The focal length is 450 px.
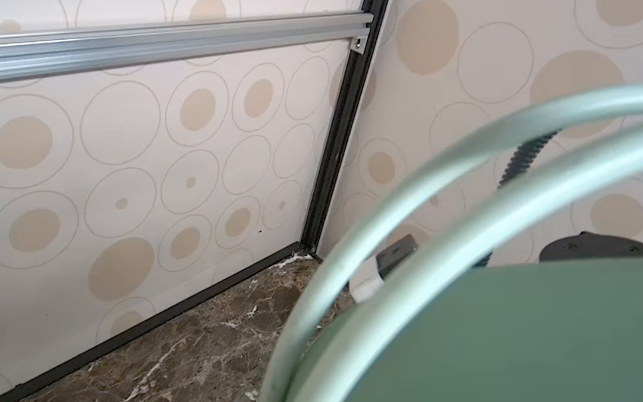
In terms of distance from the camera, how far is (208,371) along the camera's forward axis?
64.5 centimetres

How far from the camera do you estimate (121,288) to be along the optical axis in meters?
0.65

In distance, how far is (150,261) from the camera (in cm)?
66.9

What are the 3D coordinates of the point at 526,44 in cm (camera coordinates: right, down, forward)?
(27.0, -19.6, 64.4)

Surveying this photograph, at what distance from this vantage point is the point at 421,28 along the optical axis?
0.72 m

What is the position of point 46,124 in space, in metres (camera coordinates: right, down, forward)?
(-0.295, -0.076, 0.444)

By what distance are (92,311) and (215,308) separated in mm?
197

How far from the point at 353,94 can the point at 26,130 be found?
0.53 meters

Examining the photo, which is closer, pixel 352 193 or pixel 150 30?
pixel 150 30

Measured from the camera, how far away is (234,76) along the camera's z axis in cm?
61.2

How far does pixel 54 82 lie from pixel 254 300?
0.47 metres

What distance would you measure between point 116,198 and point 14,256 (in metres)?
0.13

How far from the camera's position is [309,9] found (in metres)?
0.66

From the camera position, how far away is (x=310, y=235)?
966mm

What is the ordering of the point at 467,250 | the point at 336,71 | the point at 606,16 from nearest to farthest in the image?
1. the point at 467,250
2. the point at 606,16
3. the point at 336,71

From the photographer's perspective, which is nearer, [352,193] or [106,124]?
[106,124]

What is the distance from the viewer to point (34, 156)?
1.478 feet

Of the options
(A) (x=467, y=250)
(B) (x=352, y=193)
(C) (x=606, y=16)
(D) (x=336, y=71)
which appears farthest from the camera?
(B) (x=352, y=193)

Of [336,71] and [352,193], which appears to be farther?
[352,193]

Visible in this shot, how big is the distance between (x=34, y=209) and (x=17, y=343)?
0.20m

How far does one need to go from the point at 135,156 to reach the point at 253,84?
0.20 m

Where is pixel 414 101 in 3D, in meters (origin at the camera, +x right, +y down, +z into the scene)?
(0.148, -0.153, 0.765)

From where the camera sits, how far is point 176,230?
2.218 feet
